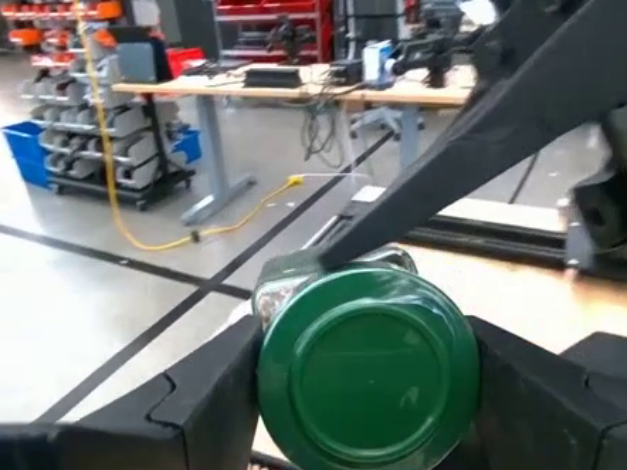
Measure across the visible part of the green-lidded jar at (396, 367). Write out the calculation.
True span ≈ 4.4 cm
Opposite edges: (257, 377), (479, 362)
Span in pixels = √((479 − 257)² + (377 − 362)²) = 223 px
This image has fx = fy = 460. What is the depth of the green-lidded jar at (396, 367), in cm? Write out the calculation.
Distance from the camera = focal length × true span / span in pixels = 460 × 4.4 / 223 = 9.1 cm
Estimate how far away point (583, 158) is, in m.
3.26
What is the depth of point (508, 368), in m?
0.08
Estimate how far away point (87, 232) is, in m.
2.66
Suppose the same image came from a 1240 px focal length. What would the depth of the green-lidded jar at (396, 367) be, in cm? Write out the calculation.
Distance from the camera = focal length × true span / span in pixels = 1240 × 4.4 / 223 = 24.5 cm
